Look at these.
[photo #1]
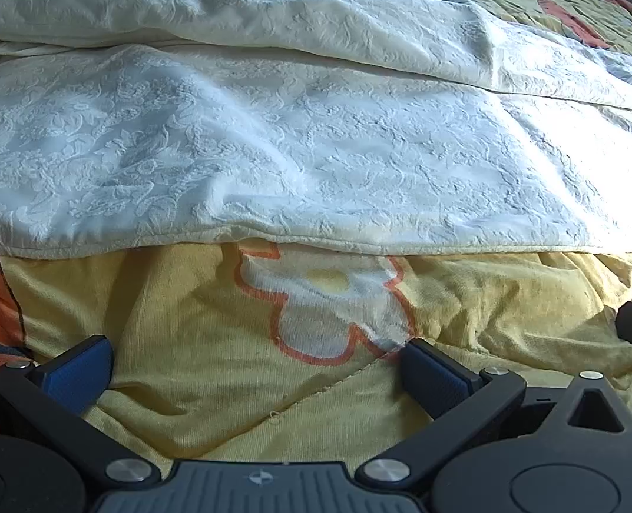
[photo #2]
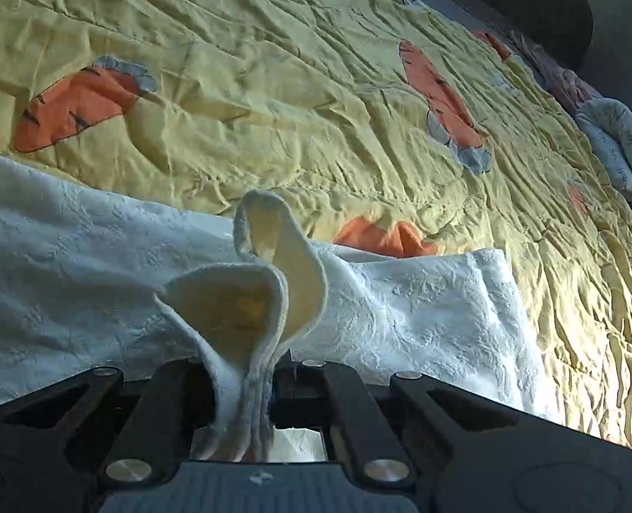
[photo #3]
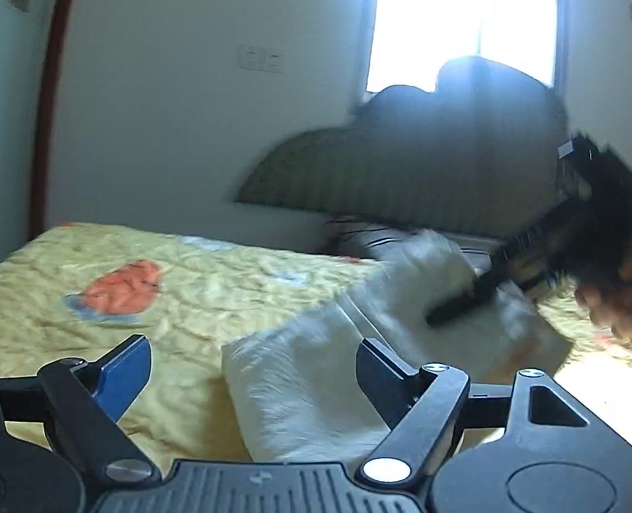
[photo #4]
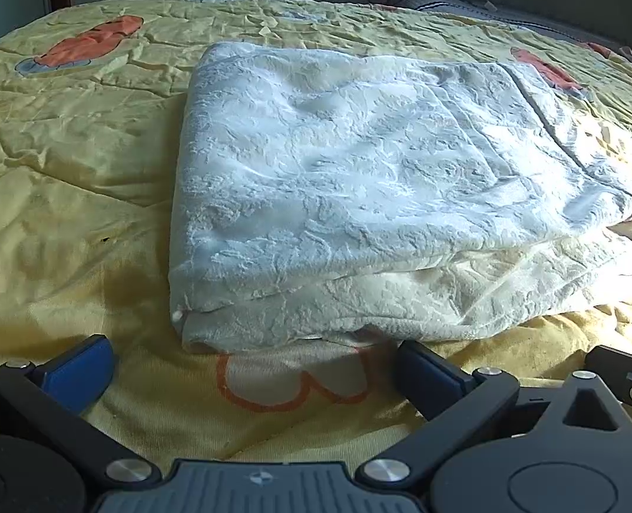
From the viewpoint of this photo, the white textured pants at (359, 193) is 7.1 inches away.
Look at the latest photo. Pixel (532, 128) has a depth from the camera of 10.4 inches.
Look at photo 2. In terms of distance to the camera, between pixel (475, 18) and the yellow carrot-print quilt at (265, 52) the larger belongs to pixel (475, 18).
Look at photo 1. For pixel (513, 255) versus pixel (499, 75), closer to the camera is pixel (513, 255).
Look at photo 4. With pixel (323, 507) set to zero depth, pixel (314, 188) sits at 4.9 inches.
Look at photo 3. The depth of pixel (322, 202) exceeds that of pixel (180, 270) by 38.6 inches.
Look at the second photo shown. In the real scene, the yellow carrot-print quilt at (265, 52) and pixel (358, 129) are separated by 3.6 inches, point to point.
